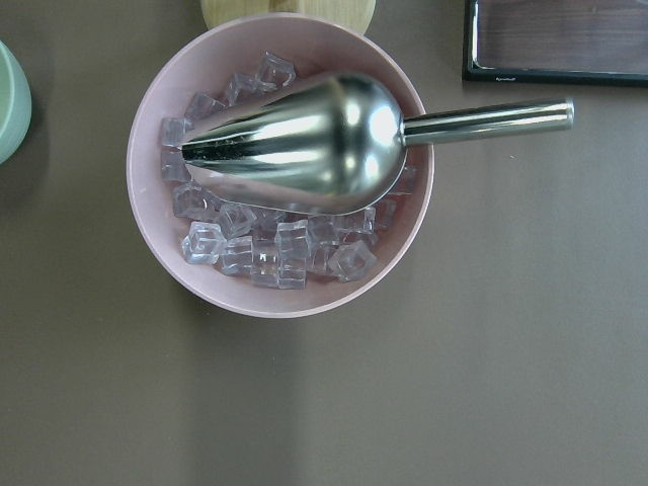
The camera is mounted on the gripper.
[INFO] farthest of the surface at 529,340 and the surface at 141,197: The surface at 529,340
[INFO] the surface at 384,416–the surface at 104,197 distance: 30.3 centimetres
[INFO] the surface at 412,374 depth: 38.9 centimetres
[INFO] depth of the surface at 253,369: 39.5 centimetres
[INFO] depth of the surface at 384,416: 38.9 centimetres
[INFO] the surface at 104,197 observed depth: 40.7 centimetres
